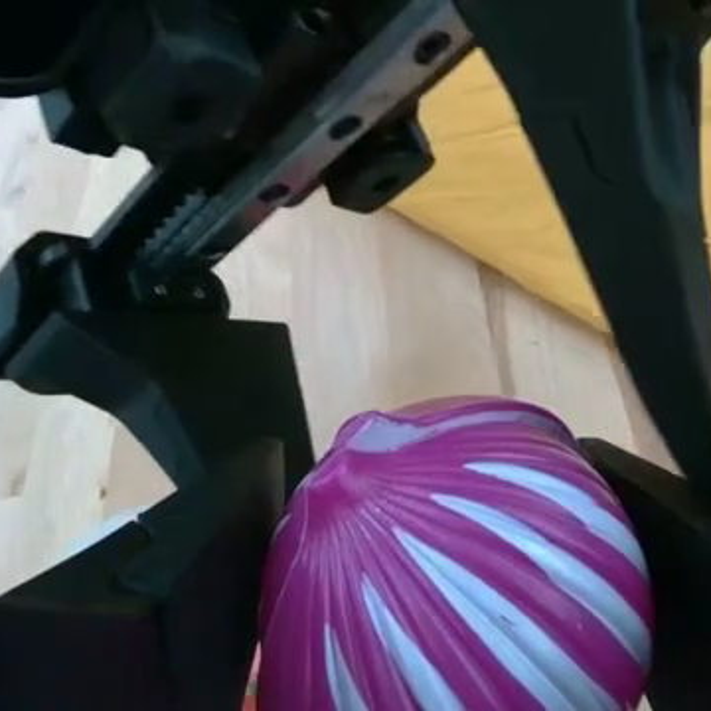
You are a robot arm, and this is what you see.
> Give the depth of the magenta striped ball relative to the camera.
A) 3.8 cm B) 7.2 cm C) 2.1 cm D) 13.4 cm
B) 7.2 cm
